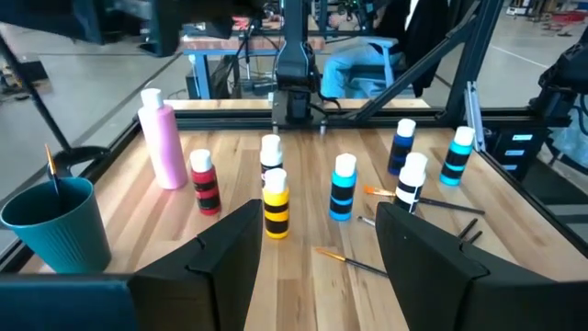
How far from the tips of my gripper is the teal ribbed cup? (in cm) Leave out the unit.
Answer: 31.4
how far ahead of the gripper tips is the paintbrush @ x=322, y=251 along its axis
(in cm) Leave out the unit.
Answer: 23.5
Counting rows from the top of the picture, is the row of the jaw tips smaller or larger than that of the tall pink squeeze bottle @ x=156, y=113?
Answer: larger
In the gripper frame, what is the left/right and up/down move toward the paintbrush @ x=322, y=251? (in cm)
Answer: right by 2.3, then down by 18.2
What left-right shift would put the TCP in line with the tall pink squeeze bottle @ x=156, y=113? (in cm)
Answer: left by 21.3
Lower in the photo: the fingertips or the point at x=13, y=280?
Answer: the point at x=13, y=280
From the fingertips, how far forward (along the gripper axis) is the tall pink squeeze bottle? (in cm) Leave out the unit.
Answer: 33.3
